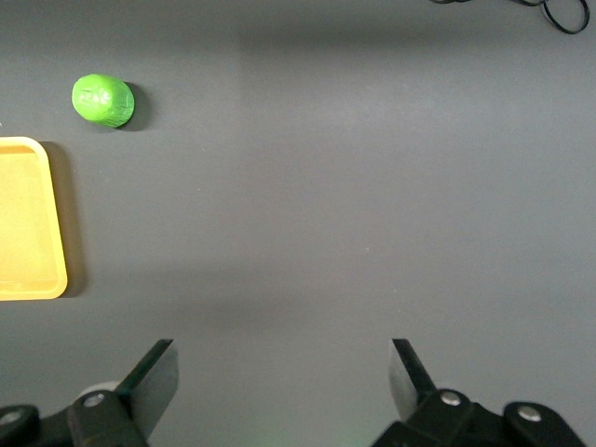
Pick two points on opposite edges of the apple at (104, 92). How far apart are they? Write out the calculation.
Physical size ≈ 6.9 cm
Edge pixels: (96, 122), (110, 75)
Size in pixels = sqrt((110 - 96)^2 + (122 - 75)^2) = 49 px
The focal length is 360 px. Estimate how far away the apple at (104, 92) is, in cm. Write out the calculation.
Depth = focal length * physical size / size in pixels = 360 * 6.9 / 49 = 50.7 cm
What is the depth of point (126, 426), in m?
0.087
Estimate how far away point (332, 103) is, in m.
0.549
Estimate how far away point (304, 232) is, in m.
0.586
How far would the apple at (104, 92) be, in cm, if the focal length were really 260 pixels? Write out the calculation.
Depth = focal length * physical size / size in pixels = 260 * 6.9 / 49 = 36.6 cm
